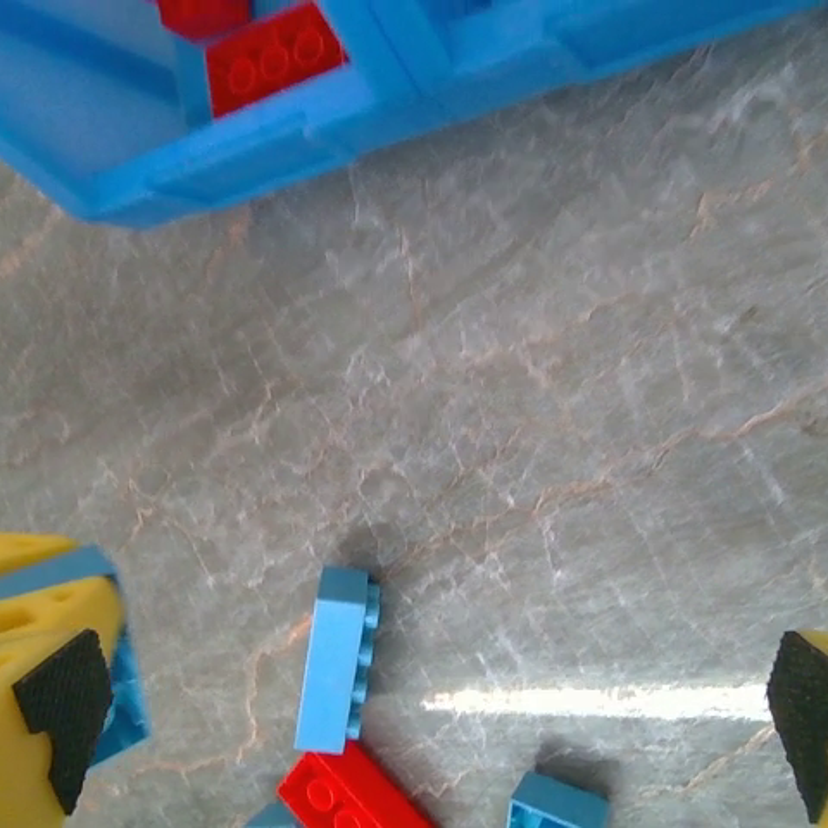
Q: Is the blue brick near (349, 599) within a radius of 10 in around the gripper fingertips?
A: yep
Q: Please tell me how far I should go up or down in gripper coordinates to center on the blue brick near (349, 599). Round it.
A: down by 4 in
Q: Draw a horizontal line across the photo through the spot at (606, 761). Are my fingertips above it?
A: yep
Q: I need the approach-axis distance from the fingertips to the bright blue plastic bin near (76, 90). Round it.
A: 8 in
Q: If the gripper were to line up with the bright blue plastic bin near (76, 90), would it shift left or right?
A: left
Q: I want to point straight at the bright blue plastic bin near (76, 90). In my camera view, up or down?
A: up
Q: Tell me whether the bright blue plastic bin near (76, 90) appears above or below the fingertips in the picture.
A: above
